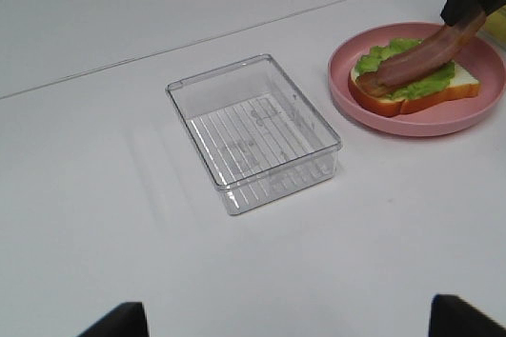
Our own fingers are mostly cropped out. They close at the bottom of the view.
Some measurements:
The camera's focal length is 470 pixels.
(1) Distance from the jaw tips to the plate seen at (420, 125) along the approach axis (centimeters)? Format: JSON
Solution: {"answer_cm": 40.2}
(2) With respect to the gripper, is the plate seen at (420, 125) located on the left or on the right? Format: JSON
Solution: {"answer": "right"}
